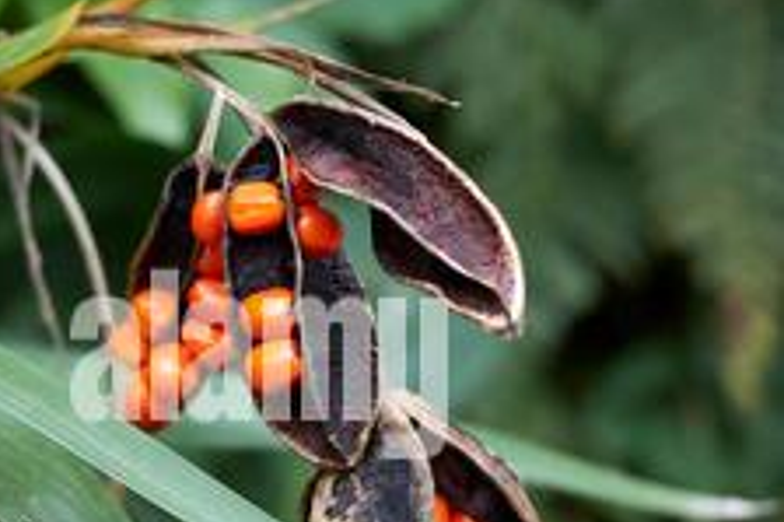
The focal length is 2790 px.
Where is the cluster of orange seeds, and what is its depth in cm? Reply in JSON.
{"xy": [211, 306], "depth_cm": 38.9}
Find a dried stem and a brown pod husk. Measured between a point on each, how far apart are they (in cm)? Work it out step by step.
Dried stem: at (26, 218), depth ≈ 40.9 cm
Brown pod husk: at (323, 289), depth ≈ 38.2 cm
Difference in the image plane ≈ 4.4 cm
Depth difference = 40.9 − 38.2 = 2.7 cm
Total distance = √(difference in the image plane² + depth difference²) = √(4.4² + 2.7²) = 5.2 cm
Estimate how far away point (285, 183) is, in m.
0.375
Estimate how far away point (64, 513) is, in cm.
40.1
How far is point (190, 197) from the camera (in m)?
0.392
